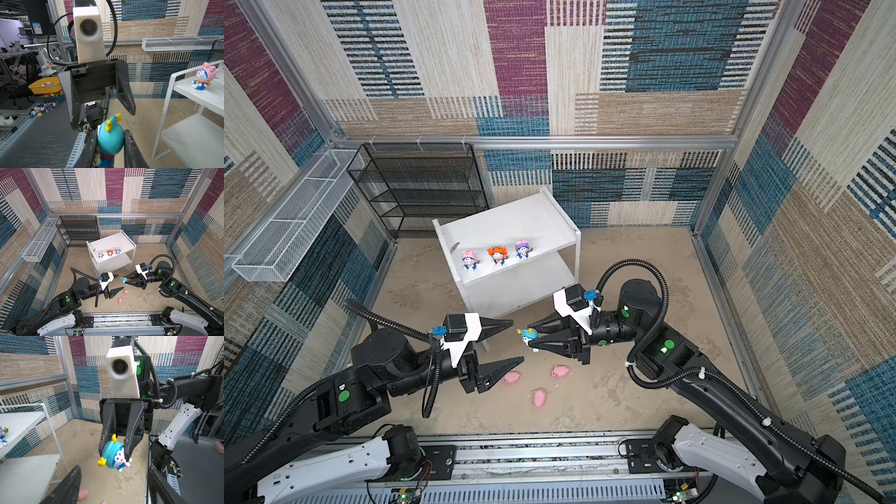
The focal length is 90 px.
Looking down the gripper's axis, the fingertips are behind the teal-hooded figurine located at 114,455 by 10 mm.
